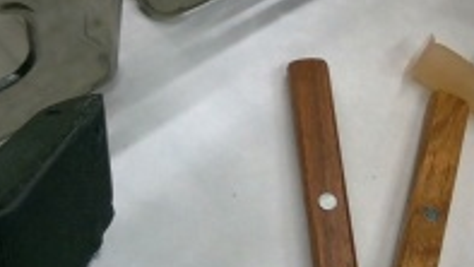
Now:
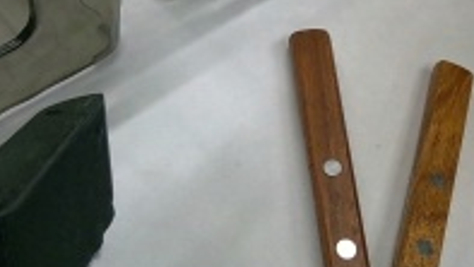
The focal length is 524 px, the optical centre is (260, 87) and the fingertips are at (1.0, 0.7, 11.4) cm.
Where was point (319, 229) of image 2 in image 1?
[313, 264]
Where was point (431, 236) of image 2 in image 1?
out of view
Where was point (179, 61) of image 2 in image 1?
[177, 89]
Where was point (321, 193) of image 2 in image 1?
[316, 228]
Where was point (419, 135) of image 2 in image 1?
[414, 167]
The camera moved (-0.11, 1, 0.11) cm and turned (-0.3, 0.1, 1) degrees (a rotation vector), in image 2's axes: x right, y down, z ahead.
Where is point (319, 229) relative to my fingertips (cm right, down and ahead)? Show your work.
Same point in image 1: (313, 264)
Lens distortion: small
Without the rotation = (313, 264) rotated by (0.3, -0.1, -1) degrees = (315, 260)
Disparity in y = 260 - 229 = 31 px
Pixels from centre = 260 - 87 = 173 px
Depth = (focal length * move down - pixels from centre * move ahead) / disparity = (524 * 1 - 173 * 0.11) / 31 = (524 - 19.03) / 31 = 504.97 / 31 = 16.3 cm
Right of the camera = (x - centre x) * depth / focal length = (319 - 260) * 16.3 / 524 = 1.8 cm
Down from the camera = (y - centre y) * depth / focal length = (229 - 87) * 16.3 / 524 = 4.4 cm
Offset = (right, down, depth) - fingertips = (1.8, 4.4, 16.3) - (1.0, 0.7, 11.4) = (0.8, 3.7, 4.9) cm
Would the fingertips close on that exact spot? no
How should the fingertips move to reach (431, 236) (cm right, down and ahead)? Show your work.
Same point in image 1: out of view, so can't triangulate
Depth: about 16.7 cm
Right of the camera = (x - centre x) * depth / focal length = (431 - 260) * 16.7 / 524 = 5.4 cm
Down from the camera = (y - centre y) * depth / focal length = (236 - 87) * 16.7 / 524 = 4.7 cm
Offset = (right, down, depth) - fingertips = (5.4, 4.7, 16.7) - (1.0, 0.7, 11.4) = (4.4, 4.0, 5.3) cm
Would the fingertips close on that exact spot? no
